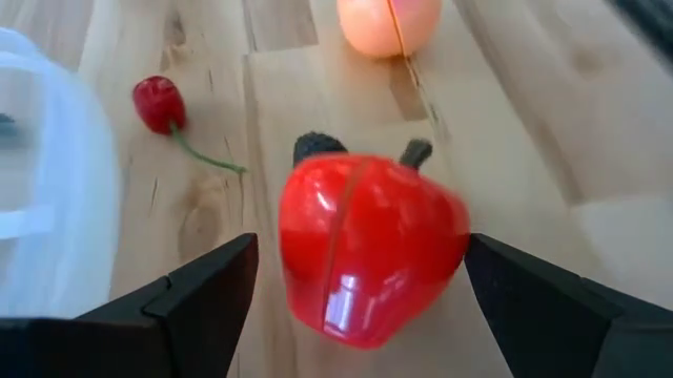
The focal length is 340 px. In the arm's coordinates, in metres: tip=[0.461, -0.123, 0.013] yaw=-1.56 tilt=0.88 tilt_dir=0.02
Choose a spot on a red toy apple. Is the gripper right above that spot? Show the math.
Red toy apple: pixel (367, 257)
Spot straight below the gripper: (370, 251)
Gap right in the picture: about -0.003 m
Gap up in the picture: about -0.012 m
Picture right, in the arm's axes = (cos(yaw), sin(yaw)) = (cos(-1.56), sin(-1.56)) = (0.011, -1.000)
Picture up, in the arm's axes = (-sin(yaw), cos(yaw)) = (1.000, 0.011)
Move = gap right * picture right + gap up * picture up = -0.003 * (0.011, -1.000) + (-0.012) * (1.000, 0.011) = (-0.012, 0.003) m
New position = tip + move = (0.461, -0.123) + (-0.012, 0.003) = (0.449, -0.120) m
Length of the move = sqrt((-0.012)^2 + 0.003^2) = 0.012 m
Lined up (within 0.02 m)? 0.012 < 0.02, so yes
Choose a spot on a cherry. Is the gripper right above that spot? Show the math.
Cherry: pixel (158, 102)
Spot straight below the gripper: (370, 251)
Gap right in the picture: about -0.089 m
Gap up in the picture: about 0.070 m
Picture right, in the arm's axes = (cos(yaw), sin(yaw)) = (cos(-1.56), sin(-1.56)) = (0.011, -1.000)
Picture up, in the arm's axes = (-sin(yaw), cos(yaw)) = (1.000, 0.011)
Move = gap right * picture right + gap up * picture up = -0.089 * (0.011, -1.000) + 0.070 * (1.000, 0.011) = (0.069, 0.090) m
New position = tip + move = (0.461, -0.123) + (0.069, 0.090) = (0.530, -0.033) m
Length of the move = sqrt(0.069^2 + 0.090^2) = 0.113 m
Lined up (within 0.02 m)? 0.113 >= 0.02, so no
